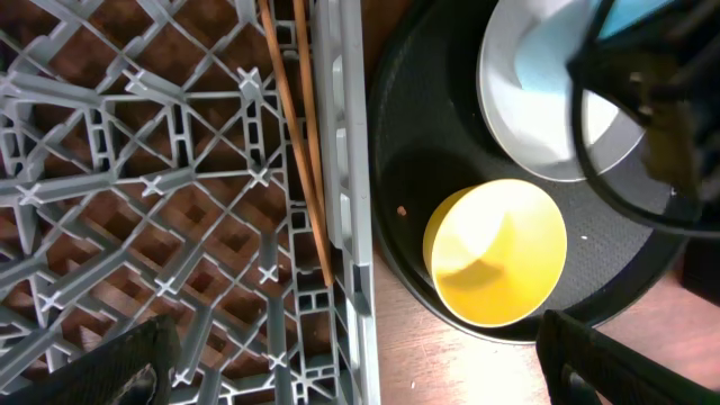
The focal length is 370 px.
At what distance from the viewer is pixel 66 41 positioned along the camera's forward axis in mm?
240

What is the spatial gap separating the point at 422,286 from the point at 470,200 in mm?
86

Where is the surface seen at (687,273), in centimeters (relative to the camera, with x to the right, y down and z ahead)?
(35.9, 7.7, 39.6)

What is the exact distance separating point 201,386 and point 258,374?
0.05 metres

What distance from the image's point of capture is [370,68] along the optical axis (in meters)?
0.29

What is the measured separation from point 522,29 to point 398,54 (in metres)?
0.11

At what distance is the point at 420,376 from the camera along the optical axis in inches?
13.66

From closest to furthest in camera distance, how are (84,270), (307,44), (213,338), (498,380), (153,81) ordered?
(153,81) → (84,270) → (307,44) → (213,338) → (498,380)

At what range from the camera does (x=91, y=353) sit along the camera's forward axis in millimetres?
70

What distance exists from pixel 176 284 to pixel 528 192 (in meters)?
0.27

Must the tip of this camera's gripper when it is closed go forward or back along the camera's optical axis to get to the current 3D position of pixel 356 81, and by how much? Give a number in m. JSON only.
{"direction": "forward", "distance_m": 0.094}

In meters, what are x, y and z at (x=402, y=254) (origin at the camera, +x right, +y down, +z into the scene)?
(0.036, 0.044, 0.316)

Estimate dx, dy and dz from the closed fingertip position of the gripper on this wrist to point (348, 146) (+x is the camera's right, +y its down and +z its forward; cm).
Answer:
(-0.6, -6.4, 10.2)

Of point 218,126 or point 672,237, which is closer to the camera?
point 218,126

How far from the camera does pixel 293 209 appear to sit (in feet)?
0.91

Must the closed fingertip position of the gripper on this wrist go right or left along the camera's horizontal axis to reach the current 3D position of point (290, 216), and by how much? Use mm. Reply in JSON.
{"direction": "left", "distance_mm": 52}

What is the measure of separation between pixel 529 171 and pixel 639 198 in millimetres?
154

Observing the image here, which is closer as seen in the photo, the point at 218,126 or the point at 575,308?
the point at 218,126

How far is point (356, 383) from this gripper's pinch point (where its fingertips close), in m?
0.17

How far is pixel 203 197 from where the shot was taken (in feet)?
0.91

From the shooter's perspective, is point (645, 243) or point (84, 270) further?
point (645, 243)

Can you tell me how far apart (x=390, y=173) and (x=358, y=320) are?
0.13m

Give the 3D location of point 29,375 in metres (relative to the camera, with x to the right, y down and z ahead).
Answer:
(-0.240, 0.125, 0.263)

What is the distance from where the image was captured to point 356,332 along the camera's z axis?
0.808ft

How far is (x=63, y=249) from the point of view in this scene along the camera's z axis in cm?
25.9

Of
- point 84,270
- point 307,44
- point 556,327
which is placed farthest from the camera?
point 307,44

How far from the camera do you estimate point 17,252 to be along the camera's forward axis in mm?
244
